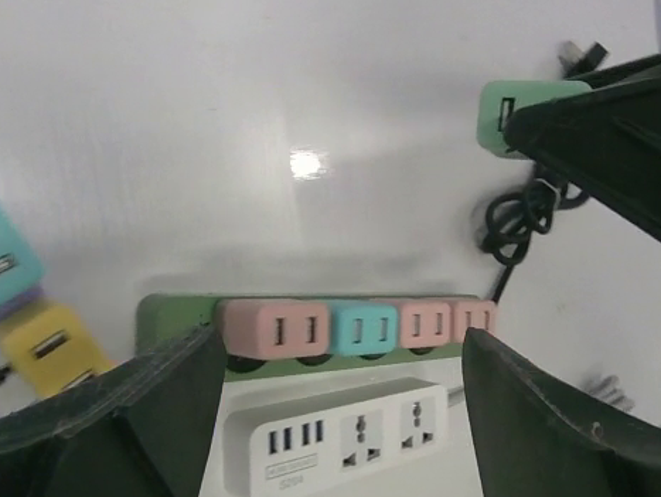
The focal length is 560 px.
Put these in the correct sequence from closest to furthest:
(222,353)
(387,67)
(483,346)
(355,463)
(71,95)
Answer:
(483,346) → (222,353) → (71,95) → (355,463) → (387,67)

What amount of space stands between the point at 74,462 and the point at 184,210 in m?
0.245

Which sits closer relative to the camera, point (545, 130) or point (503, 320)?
point (545, 130)

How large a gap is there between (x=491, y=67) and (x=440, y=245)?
0.545 feet

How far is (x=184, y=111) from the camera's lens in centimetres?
31.2

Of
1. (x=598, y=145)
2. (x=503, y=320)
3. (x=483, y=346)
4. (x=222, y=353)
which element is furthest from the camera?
(x=503, y=320)

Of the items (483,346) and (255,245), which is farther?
(255,245)

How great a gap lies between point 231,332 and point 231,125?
12.7 centimetres

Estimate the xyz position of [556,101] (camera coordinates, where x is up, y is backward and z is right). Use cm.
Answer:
(4.9, -18.3, 7.6)

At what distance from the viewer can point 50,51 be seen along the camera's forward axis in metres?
0.273

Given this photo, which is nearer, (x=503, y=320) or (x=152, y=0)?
(x=152, y=0)

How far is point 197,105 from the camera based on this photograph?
1.038 ft

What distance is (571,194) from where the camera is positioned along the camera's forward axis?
1.734 ft

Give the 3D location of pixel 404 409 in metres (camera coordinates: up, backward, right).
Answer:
(-0.108, -0.364, 0.049)

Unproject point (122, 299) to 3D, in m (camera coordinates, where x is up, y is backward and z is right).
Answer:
(-0.026, -0.289, -0.107)

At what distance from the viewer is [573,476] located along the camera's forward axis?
6.6 centimetres

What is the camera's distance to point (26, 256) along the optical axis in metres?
0.197

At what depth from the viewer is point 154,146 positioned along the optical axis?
0.989ft

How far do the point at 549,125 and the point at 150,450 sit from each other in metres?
0.157

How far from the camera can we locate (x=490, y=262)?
467mm

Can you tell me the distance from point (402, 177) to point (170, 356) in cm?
31.3

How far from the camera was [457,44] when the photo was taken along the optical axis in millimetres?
447

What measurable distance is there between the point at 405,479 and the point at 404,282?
0.147 m
